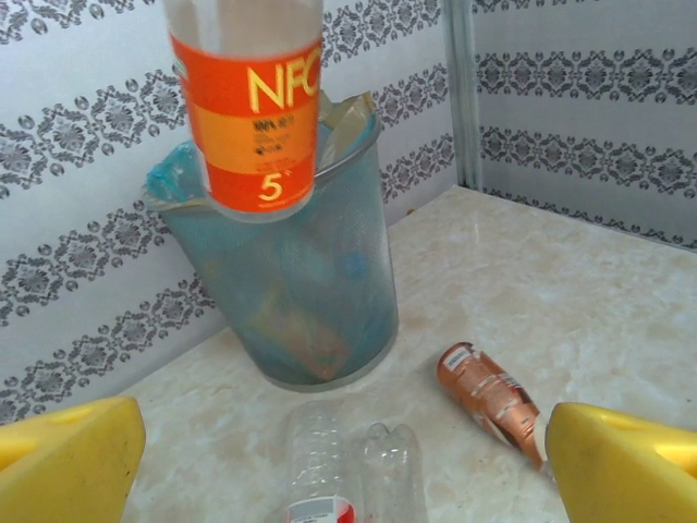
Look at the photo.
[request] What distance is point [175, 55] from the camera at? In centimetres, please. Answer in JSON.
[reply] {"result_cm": 15.7}
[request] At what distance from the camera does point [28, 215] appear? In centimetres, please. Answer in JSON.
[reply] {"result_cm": 49.0}
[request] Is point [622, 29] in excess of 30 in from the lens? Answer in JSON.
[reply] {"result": false}
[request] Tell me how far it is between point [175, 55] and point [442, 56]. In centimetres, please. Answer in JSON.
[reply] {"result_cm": 73.2}
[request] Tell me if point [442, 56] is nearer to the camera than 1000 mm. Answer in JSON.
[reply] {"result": true}
